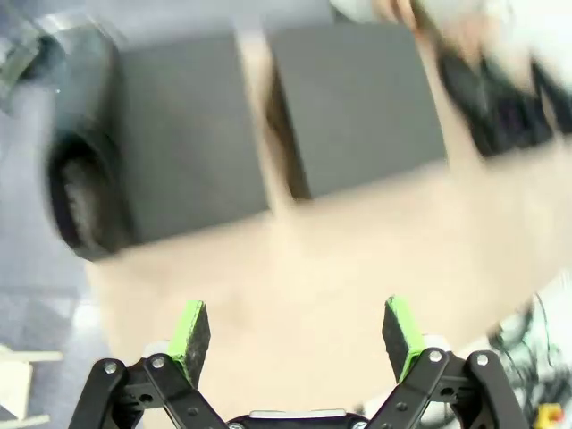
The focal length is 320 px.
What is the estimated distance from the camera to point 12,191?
109.7 cm

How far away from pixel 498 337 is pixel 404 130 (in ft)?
1.882

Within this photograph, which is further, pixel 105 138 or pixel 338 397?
pixel 338 397

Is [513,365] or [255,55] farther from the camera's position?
[513,365]

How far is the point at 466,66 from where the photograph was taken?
49.4cm

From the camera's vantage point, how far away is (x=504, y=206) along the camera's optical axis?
0.492 m

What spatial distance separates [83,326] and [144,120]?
3.839ft

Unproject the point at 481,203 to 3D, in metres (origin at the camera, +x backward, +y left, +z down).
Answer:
(-0.483, -0.335, -0.025)

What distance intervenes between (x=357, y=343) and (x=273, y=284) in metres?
0.145

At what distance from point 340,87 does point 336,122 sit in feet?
0.151

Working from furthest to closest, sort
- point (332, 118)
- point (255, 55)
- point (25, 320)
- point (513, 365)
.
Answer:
1. point (25, 320)
2. point (513, 365)
3. point (255, 55)
4. point (332, 118)

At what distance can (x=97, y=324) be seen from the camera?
3.626 ft

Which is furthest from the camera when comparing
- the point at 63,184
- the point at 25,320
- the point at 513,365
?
the point at 25,320

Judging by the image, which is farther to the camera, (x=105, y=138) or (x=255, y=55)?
(x=255, y=55)

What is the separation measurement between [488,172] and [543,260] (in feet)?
0.753

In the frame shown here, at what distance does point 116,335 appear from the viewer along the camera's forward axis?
0.361 m

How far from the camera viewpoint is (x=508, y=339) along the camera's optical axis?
0.618m

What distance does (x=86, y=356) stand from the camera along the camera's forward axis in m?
1.075

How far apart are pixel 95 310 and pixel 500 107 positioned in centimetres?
144.8

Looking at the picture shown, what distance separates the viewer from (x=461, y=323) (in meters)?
0.447

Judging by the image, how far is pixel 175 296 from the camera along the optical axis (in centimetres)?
38.3

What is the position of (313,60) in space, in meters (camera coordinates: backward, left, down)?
(-0.353, -0.033, -0.188)

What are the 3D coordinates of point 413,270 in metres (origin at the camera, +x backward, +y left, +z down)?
(-0.443, -0.186, 0.076)
